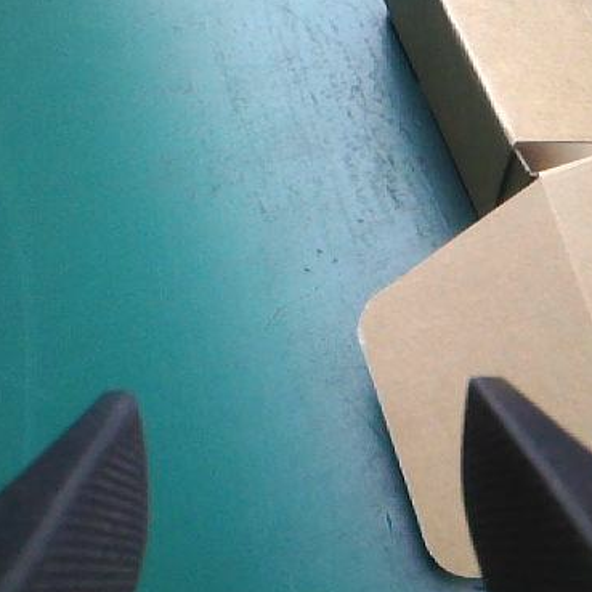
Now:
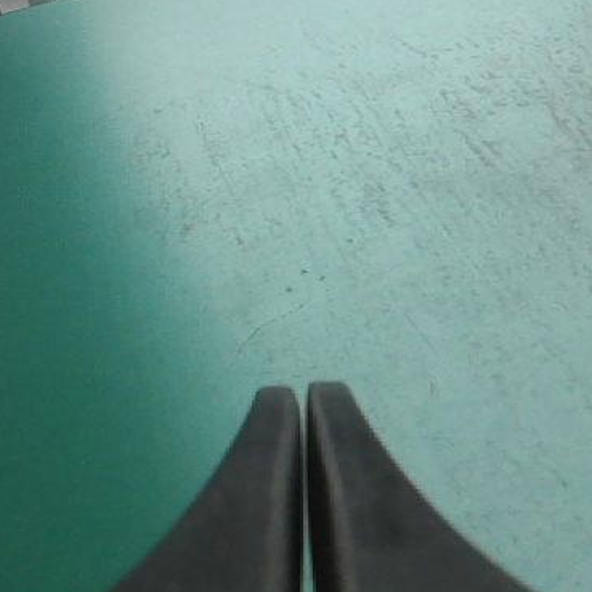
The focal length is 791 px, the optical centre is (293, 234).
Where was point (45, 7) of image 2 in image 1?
out of view
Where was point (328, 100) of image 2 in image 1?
[345, 36]
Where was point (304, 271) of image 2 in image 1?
[319, 251]
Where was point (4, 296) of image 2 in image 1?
[57, 248]
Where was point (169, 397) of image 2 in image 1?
[209, 368]
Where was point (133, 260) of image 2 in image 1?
[169, 221]
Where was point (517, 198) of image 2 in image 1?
hidden
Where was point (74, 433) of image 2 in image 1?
[136, 395]
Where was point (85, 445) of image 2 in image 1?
[146, 407]
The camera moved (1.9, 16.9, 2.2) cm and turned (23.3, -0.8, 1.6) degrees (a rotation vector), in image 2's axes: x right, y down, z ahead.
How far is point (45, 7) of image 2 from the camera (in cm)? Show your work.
In image 1: out of view, so can't triangulate
Depth by eye ≈ 68.1 cm
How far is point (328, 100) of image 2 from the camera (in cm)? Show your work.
In image 1: (345, 36)
Lens distortion: small
With the camera's turn undone = (345, 36) rotated by (-23.3, 0.8, -1.6) degrees = (354, 361)
Parallax in y = 361 − 100 = 261 px
Pixels from centre = 361 − 234 = 127 px
Depth = (focal length × move down − pixels from centre × move ahead) ÷ parallax = (791 × 16.9 − 127 × 2.2) ÷ 261 = (13367.9 − 279.4) ÷ 261 = 13088.5 ÷ 261 = 50.1 cm
